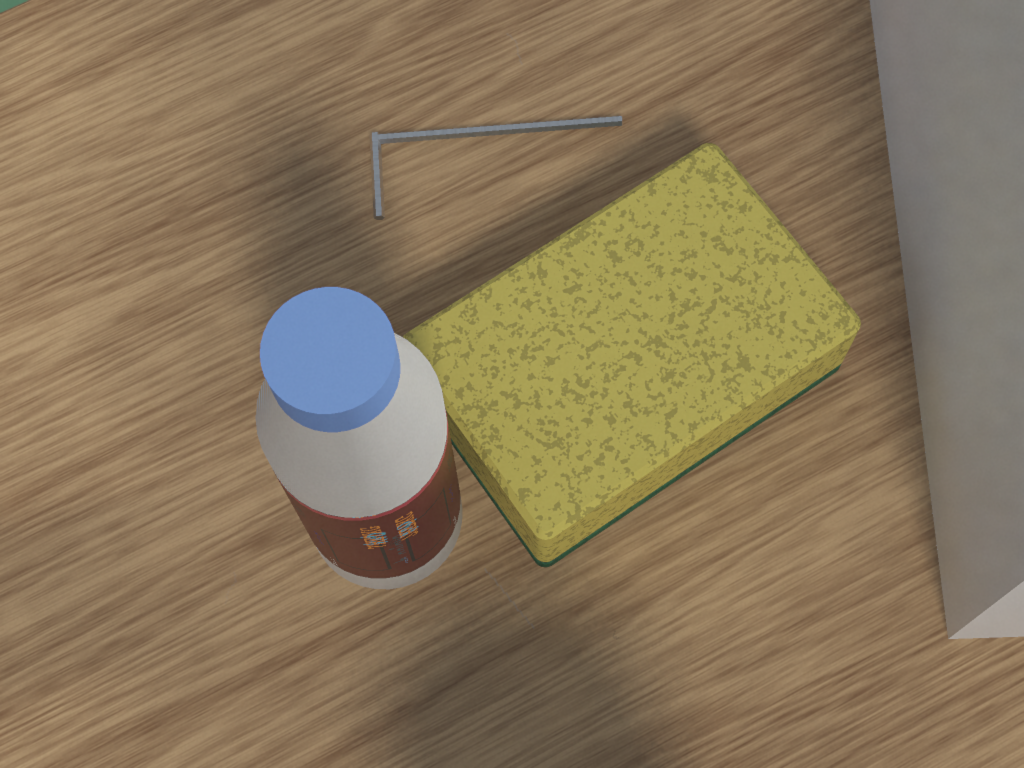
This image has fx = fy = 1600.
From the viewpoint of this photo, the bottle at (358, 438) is 36.6 cm away.
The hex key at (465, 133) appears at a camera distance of 52.3 cm.
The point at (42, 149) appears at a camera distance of 52.7 cm.
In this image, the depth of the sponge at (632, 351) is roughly 46.0 cm.
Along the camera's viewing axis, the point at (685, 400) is 45.5 cm out.
